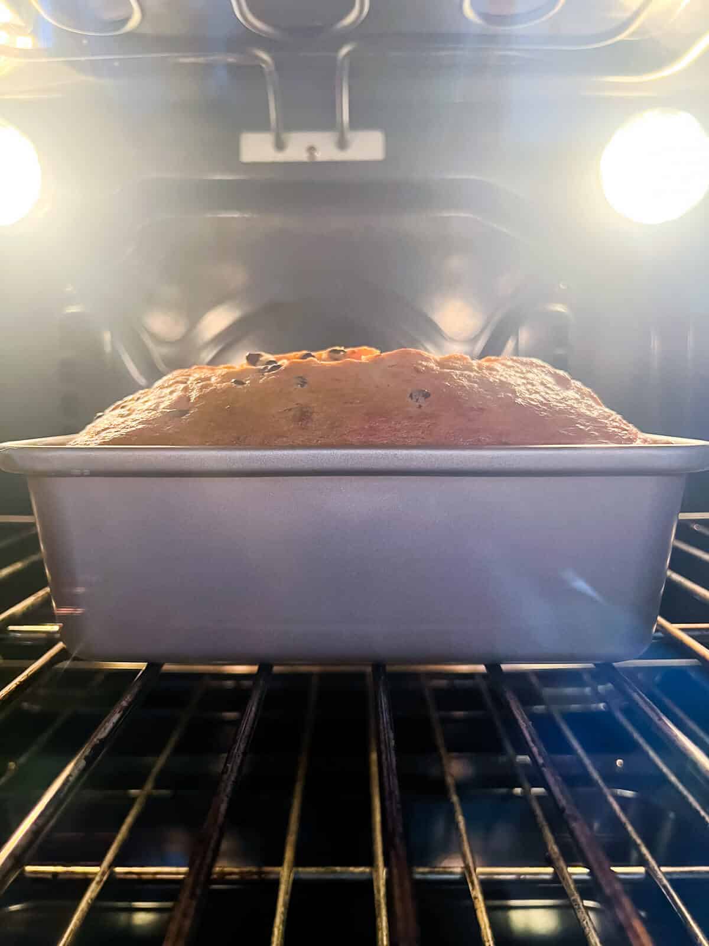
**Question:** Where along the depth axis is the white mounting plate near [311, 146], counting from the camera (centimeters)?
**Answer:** 46.3 cm

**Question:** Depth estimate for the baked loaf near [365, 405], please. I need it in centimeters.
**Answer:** 35.1 cm

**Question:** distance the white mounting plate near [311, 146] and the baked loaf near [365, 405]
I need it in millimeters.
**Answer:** 183 mm

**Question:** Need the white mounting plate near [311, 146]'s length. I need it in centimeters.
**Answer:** 7.5 cm

